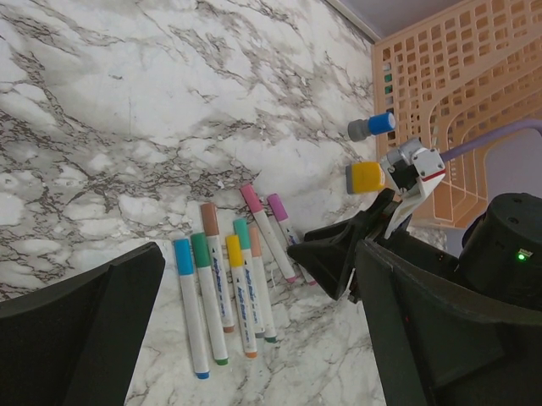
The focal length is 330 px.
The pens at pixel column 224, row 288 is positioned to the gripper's left.
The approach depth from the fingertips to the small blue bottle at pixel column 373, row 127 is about 0.31 metres.
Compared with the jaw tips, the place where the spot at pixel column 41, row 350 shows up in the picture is lower.
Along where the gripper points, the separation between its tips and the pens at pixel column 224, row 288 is 0.06 metres.
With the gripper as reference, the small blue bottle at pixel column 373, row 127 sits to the right.
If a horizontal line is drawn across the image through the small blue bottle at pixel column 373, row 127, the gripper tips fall below it.
